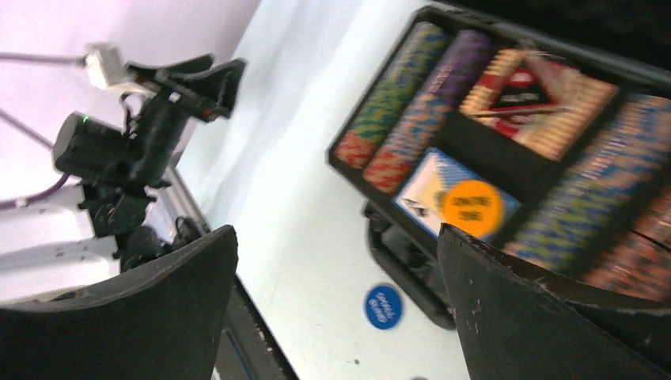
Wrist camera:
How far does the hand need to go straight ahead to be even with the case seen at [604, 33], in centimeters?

Something like 17.3 centimeters.

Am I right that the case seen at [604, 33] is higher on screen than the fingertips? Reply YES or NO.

YES.

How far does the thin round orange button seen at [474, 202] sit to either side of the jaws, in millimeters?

It's 115 millimeters to the right.

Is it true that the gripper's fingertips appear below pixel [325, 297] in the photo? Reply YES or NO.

NO.

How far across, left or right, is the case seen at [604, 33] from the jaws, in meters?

It's 0.202 meters to the right.

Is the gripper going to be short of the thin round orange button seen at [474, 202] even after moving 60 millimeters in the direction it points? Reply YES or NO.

YES.

